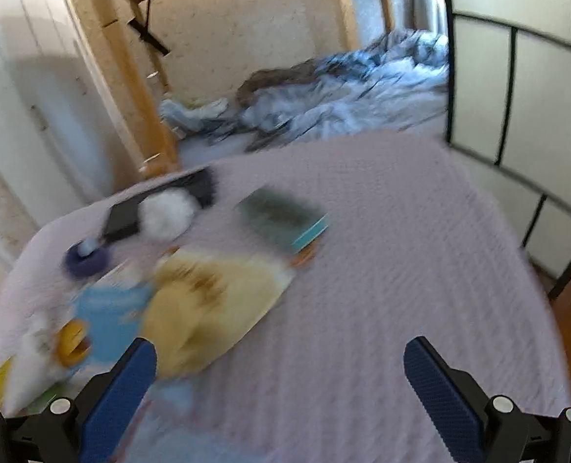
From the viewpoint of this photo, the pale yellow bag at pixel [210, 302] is 6.4 inches away.
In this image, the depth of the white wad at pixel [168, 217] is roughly 11.4 inches.
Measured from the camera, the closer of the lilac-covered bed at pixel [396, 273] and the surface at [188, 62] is the lilac-covered bed at pixel [396, 273].
